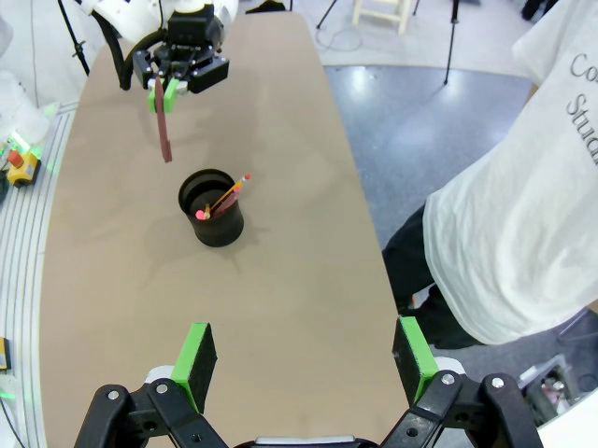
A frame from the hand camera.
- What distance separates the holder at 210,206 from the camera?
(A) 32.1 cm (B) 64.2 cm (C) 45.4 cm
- (C) 45.4 cm
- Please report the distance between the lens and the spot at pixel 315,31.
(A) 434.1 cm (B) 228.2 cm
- (B) 228.2 cm
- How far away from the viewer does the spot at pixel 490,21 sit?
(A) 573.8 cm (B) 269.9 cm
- (B) 269.9 cm
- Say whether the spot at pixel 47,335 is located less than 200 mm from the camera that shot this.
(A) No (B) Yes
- (A) No
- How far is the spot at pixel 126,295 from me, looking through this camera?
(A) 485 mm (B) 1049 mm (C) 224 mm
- (A) 485 mm
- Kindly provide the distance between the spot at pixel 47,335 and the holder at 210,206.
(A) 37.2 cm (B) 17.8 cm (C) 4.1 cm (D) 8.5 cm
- (A) 37.2 cm
